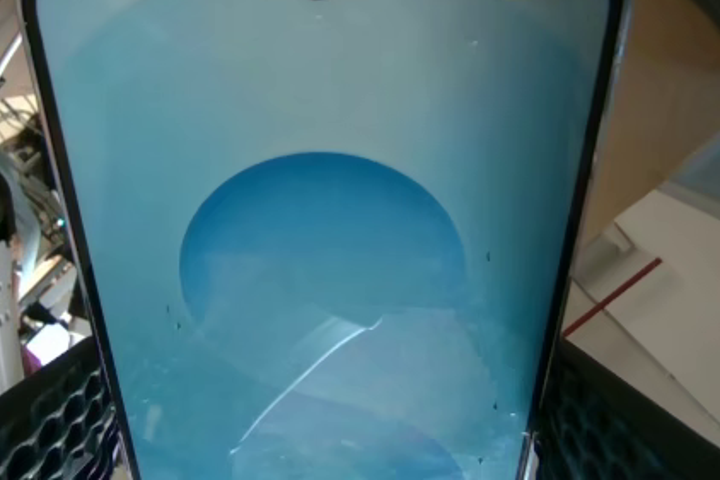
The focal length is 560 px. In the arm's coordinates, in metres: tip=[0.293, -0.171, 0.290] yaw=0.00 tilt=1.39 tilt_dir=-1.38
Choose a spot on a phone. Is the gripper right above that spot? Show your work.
Phone: pixel (323, 93)
Where the gripper would land: (312, 369)
Gap right in the picture ≈ 0.035 m
Gap up in the picture ≈ 0.015 m
Picture right, in the arm's axes = (cos(yaw), sin(yaw)) = (cos(0.00), sin(0.00)) = (1.000, 0.000)
Picture up, in the arm's axes = (-sin(yaw), cos(yaw)) = (0.000, 1.000)
Move = gap right × picture right + gap up × picture up = 0.035 × (1.000, 0.000) + 0.015 × (0.000, 1.000) = (0.035, 0.015) m
Goal = tip + move = (0.293, -0.171) + (0.035, 0.015) = (0.328, -0.156) m
Distance to move = √(0.035² + 0.015²) = 0.038 m
Lined up (within 0.02 m)? 0.038 ≥ 0.02, so no
